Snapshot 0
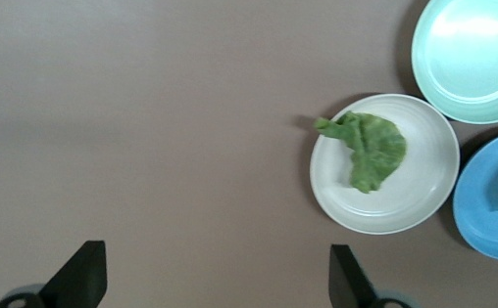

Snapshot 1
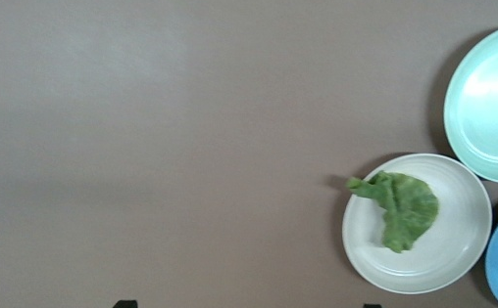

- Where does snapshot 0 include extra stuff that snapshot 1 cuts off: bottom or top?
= bottom
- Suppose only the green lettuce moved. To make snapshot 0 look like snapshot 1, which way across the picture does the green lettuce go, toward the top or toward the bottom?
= toward the bottom
